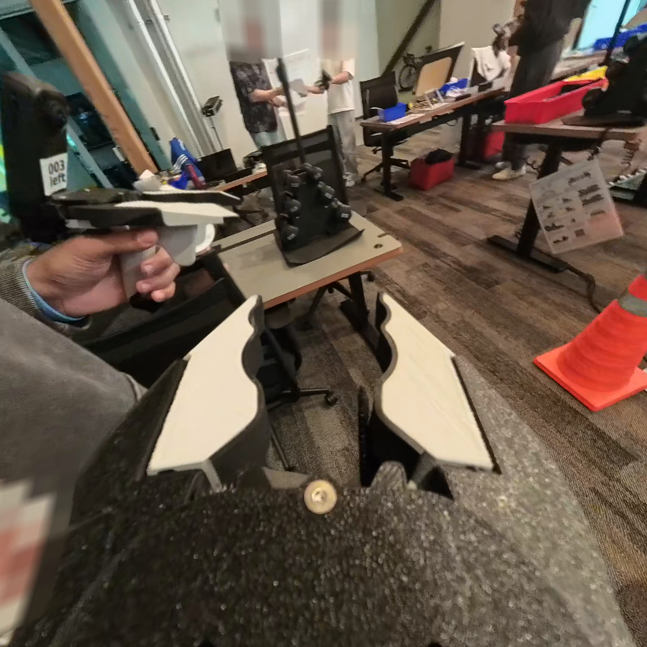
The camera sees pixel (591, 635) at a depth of 4cm.
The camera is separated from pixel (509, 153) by 284cm.
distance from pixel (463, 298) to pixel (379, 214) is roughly 158cm
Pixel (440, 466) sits 6cm from the camera.
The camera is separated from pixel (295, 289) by 98cm.
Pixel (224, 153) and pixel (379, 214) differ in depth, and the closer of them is pixel (224, 153).
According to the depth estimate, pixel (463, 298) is 175cm from the camera.
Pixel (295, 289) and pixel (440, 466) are 95cm apart.
